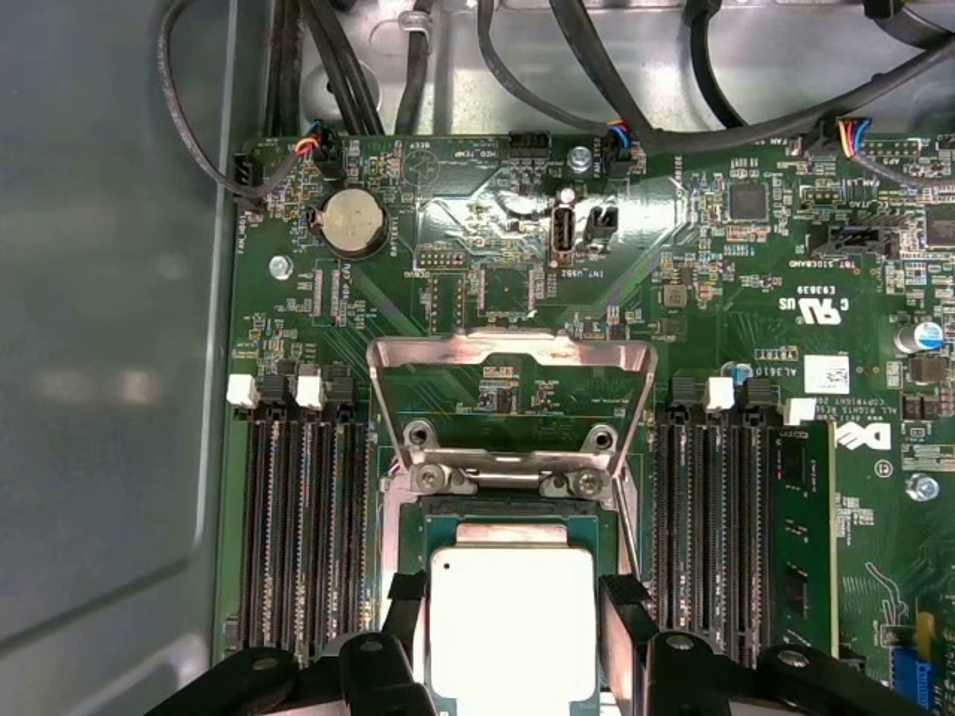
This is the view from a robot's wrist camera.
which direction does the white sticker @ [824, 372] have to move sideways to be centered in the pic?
left

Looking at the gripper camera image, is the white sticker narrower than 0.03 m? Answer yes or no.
yes

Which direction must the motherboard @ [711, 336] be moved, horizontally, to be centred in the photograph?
left

